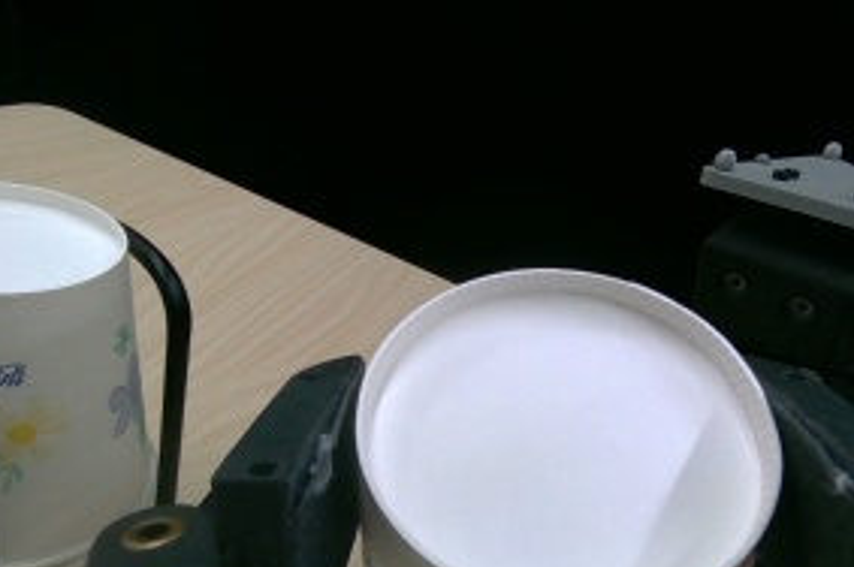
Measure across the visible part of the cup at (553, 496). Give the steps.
Physical span ≈ 4.5 cm
Opposite edges: (363, 496), (777, 496)
Span in the image = 777 - 363 = 414 px
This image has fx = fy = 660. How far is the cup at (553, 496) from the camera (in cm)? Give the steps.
Distance from the camera = focal length * physical span / span in the image = 660 * 4.5 / 414 = 7.2 cm
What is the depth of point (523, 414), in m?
0.080
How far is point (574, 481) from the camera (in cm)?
7.5
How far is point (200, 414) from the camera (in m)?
0.322
